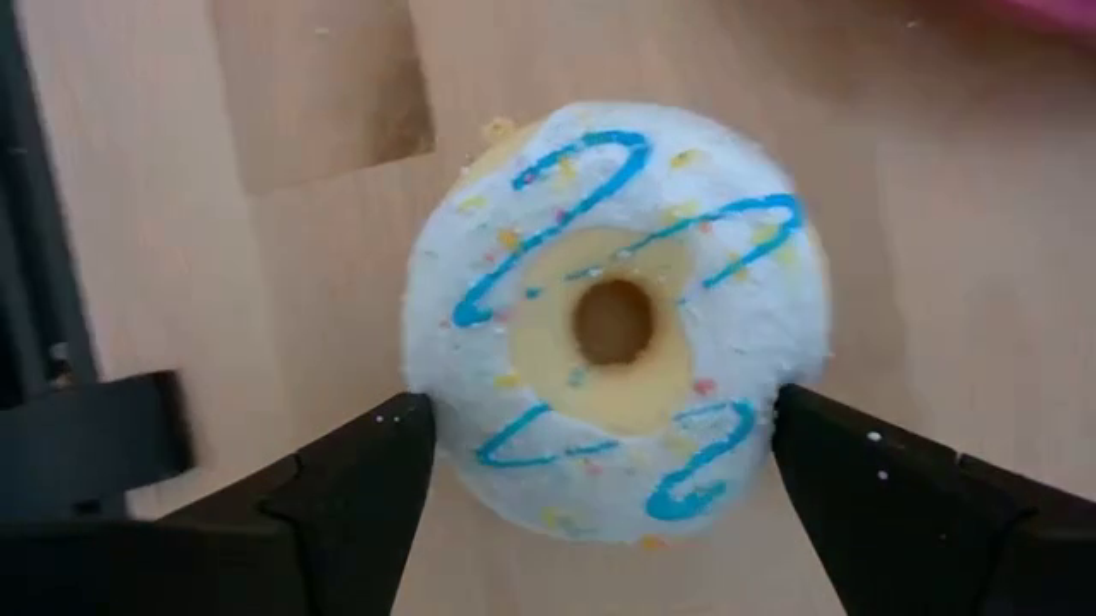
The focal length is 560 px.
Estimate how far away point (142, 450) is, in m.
0.128
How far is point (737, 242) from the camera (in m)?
0.093
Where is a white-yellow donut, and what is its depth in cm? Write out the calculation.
Pixel: (619, 334)
Endpoints: (493, 508), (725, 128)
Apparent size = √((725 - 493)² + (508 - 128)²) = 445 px
Actual size ≈ 8.0 cm
Distance = focal length · actual size / apparent size = 560 · 8.0 / 445 = 10.1 cm
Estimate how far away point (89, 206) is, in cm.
13.2
